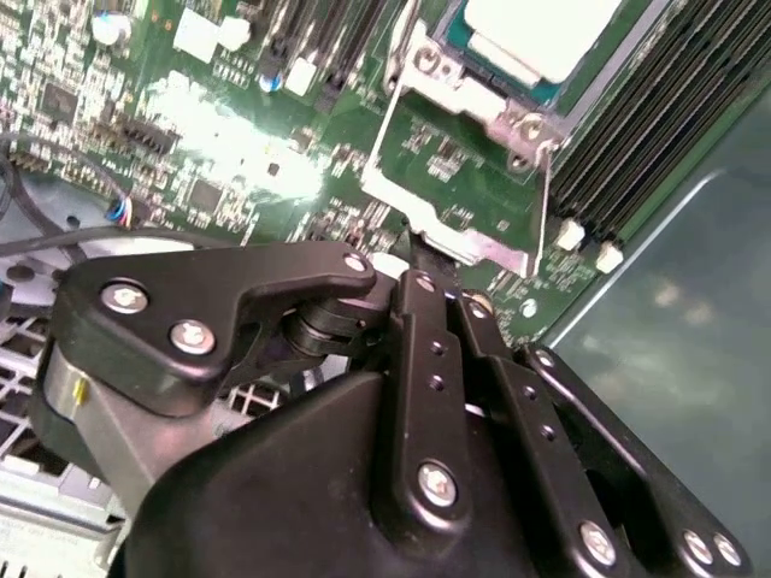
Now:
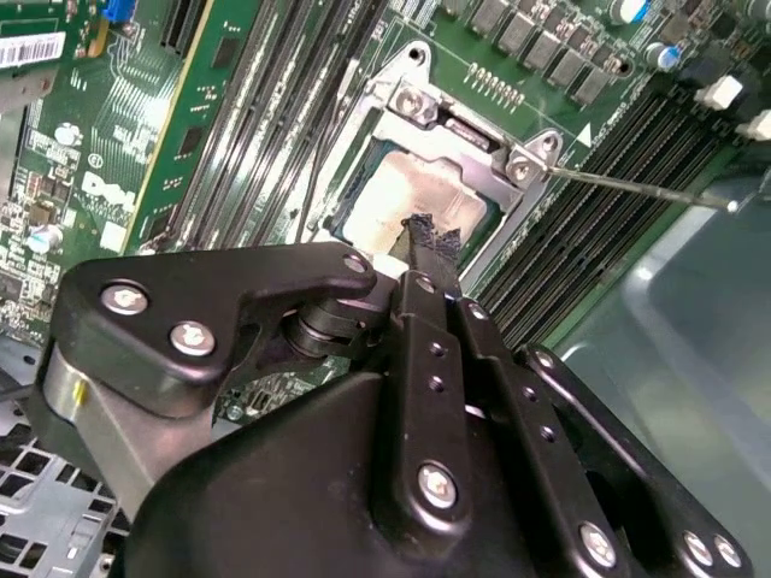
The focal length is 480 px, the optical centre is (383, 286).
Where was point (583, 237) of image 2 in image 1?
[730, 31]
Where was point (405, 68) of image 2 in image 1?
out of view
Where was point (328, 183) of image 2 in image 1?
out of view
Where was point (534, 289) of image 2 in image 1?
[665, 105]
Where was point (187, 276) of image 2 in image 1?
on the gripper
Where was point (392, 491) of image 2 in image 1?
on the gripper
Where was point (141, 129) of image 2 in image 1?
out of view
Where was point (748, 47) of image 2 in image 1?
out of view
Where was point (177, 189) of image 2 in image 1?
out of view
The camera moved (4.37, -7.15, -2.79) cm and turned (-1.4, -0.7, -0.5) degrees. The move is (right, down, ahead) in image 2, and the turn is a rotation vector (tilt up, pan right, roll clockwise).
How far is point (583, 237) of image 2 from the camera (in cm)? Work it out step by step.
Same point in image 1: (730, 31)
Lens distortion: small
Corrected for the turn = (730, 31) rotated by (1.4, 0.7, 0.5) degrees = (746, 16)
Shift in y = 16 - 237 = -221 px
Pixels from centre = 16 - 286 = -270 px
Depth = (focal length * move down - pixels from centre * move ahead) / shift = (480 * (-7.15) - (-270) * (-2.79)) / (-221) = (-3432 - 753.3) / (-221) = -4185.3 / (-221) = 18.9 cm
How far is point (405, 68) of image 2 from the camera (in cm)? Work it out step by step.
Same point in image 1: out of view, so can't triangulate
Depth ~ 15.6 cm
